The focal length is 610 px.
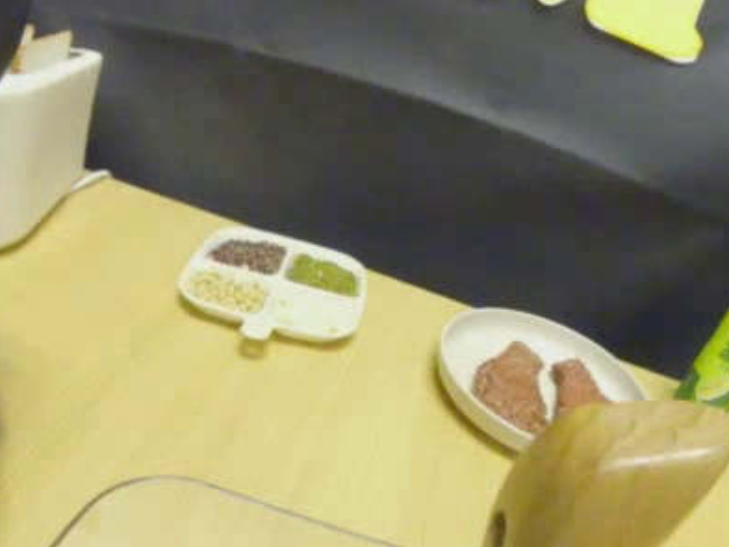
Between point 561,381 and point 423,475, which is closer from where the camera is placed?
point 423,475

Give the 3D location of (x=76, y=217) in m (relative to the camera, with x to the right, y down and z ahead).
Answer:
(-0.303, -0.072, 0.562)

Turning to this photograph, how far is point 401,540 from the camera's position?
1.015 ft

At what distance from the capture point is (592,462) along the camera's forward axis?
0.233 feet

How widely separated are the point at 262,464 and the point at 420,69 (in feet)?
1.664

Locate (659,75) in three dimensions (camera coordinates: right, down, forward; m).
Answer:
(0.326, -0.277, 0.596)

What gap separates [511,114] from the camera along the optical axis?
643 mm

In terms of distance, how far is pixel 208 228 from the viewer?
0.616 m

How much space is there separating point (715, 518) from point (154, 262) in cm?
54.8

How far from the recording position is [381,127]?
669 mm

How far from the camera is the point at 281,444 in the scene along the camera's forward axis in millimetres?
366

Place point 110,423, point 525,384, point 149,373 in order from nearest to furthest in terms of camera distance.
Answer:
point 110,423
point 149,373
point 525,384

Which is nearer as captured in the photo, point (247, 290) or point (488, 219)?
point (247, 290)

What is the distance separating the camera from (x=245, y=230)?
0.608m

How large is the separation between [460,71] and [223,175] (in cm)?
31.4

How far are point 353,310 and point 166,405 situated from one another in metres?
0.203

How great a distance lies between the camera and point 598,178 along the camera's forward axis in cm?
65.1

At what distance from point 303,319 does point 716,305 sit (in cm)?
54.3

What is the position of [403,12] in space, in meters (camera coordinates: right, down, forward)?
(0.026, -0.340, 0.618)

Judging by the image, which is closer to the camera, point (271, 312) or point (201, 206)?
point (271, 312)

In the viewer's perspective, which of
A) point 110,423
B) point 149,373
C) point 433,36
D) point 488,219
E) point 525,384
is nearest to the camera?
point 110,423

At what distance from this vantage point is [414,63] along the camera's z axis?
63.9 centimetres

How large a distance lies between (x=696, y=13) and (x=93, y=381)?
736mm
